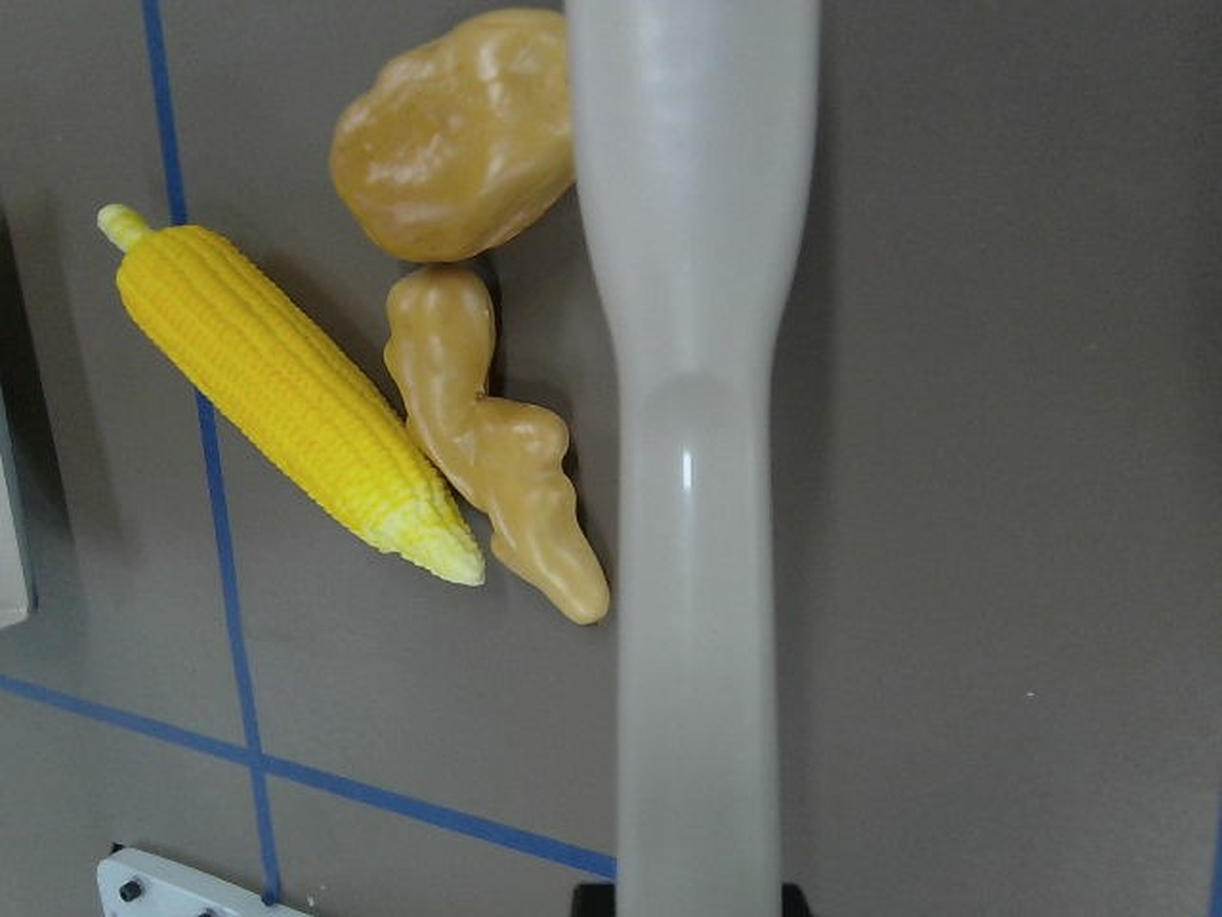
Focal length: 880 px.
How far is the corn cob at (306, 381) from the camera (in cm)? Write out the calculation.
Actual size ≈ 4.6 cm
Opposite edges: (250, 438), (339, 349)
Apparent size = √((339 - 250)² + (438 - 349)²) = 126 px
Depth = focal length × actual size / apparent size = 880 × 4.6 / 126 = 32.1 cm
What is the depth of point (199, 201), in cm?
37.2
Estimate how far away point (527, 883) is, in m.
0.37
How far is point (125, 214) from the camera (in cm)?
35.3
